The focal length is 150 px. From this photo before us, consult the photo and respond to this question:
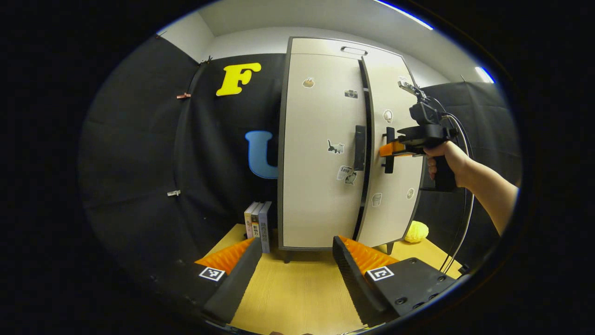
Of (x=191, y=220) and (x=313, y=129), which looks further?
(x=191, y=220)

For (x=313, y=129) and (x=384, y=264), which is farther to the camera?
(x=313, y=129)

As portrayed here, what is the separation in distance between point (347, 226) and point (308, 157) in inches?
11.86

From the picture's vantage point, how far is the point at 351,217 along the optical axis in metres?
0.458

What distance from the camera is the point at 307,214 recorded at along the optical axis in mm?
464

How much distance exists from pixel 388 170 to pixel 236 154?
0.786 m

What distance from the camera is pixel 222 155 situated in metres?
0.825

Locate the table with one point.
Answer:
(292, 293)

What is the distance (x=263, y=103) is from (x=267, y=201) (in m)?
0.641

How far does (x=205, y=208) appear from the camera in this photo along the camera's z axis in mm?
849

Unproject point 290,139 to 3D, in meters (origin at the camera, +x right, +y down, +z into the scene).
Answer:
(-0.017, -0.097, 0.430)

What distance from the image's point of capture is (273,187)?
0.869 metres

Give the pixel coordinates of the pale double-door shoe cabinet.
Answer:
(321,51)

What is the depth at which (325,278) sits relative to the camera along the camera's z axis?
417 millimetres

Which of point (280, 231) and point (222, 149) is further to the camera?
point (222, 149)

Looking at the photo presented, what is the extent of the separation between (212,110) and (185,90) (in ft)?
1.048

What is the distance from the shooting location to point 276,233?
2.457 ft

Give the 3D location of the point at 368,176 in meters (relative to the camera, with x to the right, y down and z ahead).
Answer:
(0.216, 0.025, 0.407)

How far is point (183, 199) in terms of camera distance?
78.3 cm
